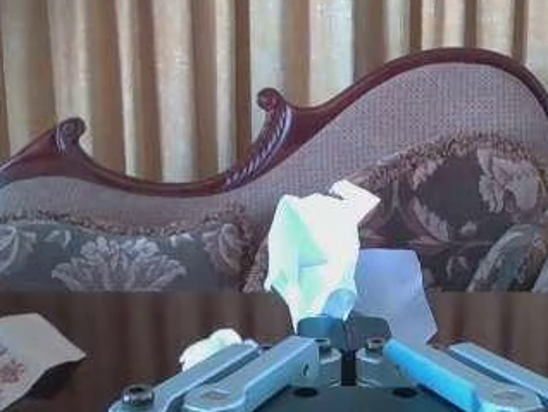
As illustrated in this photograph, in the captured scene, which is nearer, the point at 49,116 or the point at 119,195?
the point at 119,195

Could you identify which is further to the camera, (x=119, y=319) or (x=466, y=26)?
(x=466, y=26)

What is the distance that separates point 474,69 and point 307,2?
76.0cm

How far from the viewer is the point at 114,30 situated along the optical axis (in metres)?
2.387

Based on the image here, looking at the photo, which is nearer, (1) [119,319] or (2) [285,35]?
(1) [119,319]

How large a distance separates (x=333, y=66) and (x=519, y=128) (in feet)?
2.480

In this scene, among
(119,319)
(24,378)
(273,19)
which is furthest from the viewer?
(273,19)

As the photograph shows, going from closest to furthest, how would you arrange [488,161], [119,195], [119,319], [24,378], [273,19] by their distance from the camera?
[24,378] < [119,319] < [488,161] < [119,195] < [273,19]

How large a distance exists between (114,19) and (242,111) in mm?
552

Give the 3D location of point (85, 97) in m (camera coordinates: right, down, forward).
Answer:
(-0.668, -0.389, 2.412)

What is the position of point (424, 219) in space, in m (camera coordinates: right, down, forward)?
(0.359, 0.031, 1.589)

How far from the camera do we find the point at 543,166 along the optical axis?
1.784 m

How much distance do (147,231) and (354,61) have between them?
972 millimetres

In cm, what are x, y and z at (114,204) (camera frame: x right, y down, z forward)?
(-43.5, -0.7, 187.5)

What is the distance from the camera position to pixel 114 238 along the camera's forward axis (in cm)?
171.1

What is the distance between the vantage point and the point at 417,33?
7.717 feet

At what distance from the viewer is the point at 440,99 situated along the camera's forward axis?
177.5cm

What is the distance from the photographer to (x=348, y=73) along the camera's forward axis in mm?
2263

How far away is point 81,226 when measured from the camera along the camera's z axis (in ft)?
5.664

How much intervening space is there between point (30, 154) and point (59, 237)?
356 mm

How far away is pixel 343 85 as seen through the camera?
89.79 inches

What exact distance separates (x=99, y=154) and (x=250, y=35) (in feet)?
2.267

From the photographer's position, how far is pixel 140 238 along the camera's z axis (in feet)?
5.636
